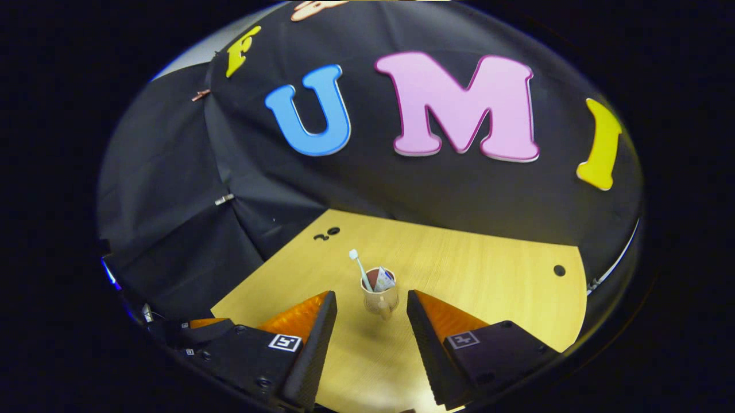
Is there a wood-grain table in this image?
Answer:
Yep
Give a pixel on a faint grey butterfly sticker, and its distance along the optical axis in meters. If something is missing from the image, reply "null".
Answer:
null
Say the depth of pixel x=310, y=304. Round it.
Answer:
0.11 m
How much farther into the scene does pixel x=490, y=238 lie than pixel x=441, y=98? Round it.
Answer:
0.20 m
